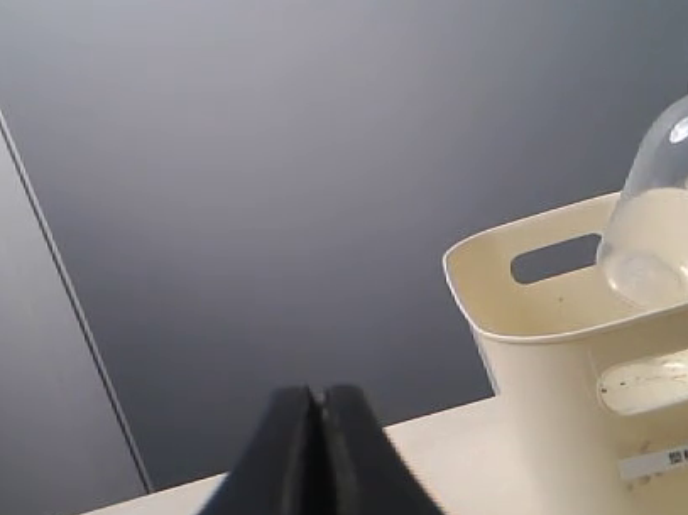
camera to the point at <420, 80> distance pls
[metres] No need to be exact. 0.87
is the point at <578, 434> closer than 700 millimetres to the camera Yes.
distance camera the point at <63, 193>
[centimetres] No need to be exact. 91
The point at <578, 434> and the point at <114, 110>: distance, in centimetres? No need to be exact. 61
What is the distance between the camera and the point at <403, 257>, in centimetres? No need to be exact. 93
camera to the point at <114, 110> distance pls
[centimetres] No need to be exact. 88
